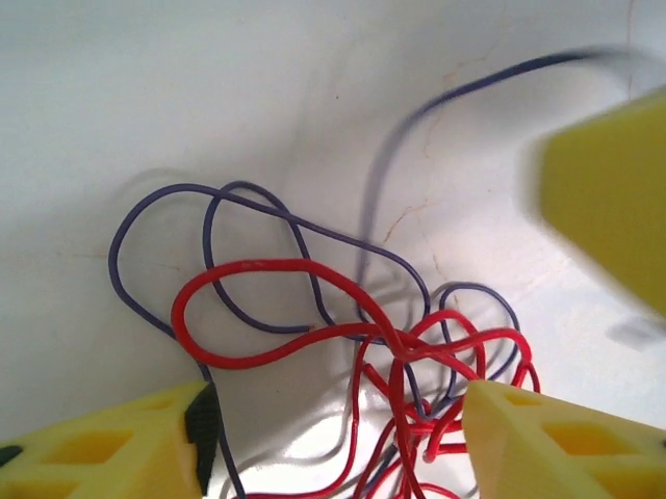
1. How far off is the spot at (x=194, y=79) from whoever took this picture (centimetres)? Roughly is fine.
11 centimetres.
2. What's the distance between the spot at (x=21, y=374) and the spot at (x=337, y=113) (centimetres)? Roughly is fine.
10 centimetres.
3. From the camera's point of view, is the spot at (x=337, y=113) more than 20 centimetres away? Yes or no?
No.
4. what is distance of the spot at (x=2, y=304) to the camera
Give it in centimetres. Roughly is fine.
9 centimetres.
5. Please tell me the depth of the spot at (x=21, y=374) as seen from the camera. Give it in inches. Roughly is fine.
3 inches.
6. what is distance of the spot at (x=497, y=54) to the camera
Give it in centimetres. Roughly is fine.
15 centimetres.
